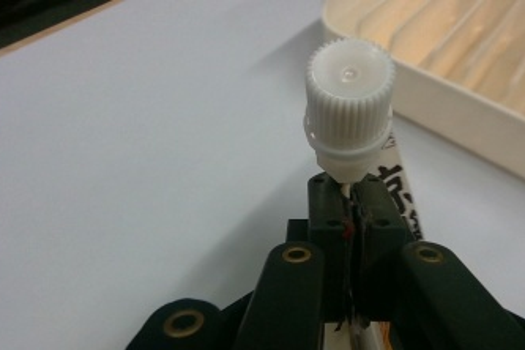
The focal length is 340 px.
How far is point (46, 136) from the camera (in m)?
0.240
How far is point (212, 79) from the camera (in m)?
0.278
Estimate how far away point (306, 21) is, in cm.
32.8
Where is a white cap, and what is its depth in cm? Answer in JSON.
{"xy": [350, 67], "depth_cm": 8.1}
